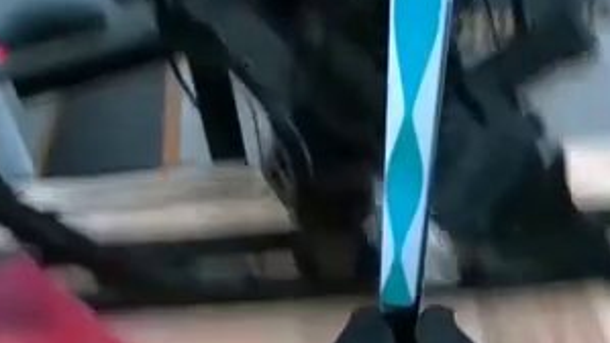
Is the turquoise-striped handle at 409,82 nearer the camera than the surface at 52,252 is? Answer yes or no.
yes
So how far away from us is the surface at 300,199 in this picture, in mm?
About 413 mm from the camera.
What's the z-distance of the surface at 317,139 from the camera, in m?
Its depth is about 0.384 m.
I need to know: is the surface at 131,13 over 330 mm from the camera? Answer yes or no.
yes
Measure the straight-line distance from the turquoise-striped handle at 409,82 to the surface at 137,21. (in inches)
approx 27.8 in
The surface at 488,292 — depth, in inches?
Close to 18.0 in.
